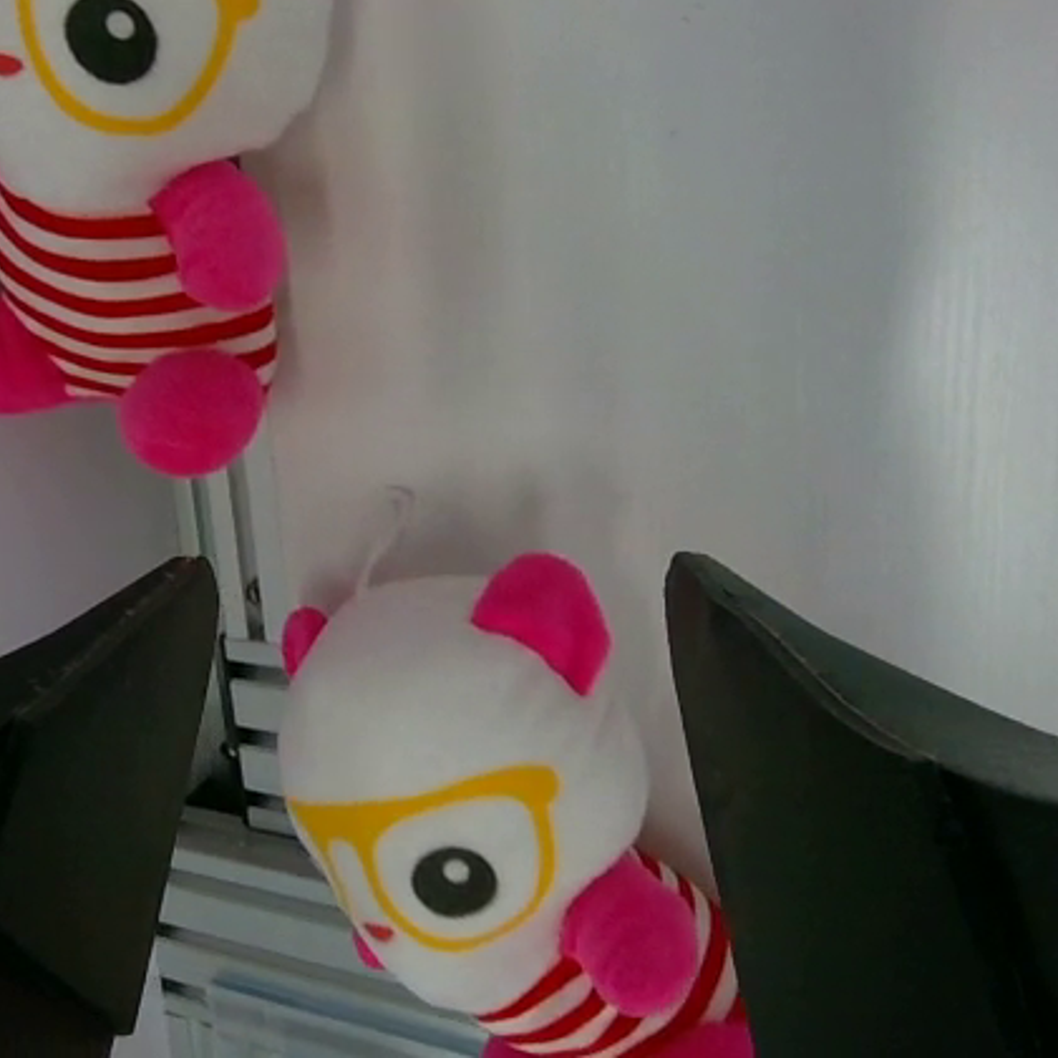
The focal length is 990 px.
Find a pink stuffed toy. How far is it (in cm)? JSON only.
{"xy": [464, 779], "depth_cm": 24.1}
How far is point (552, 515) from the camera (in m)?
0.30
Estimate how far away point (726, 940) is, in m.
0.28
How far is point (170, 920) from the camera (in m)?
0.42
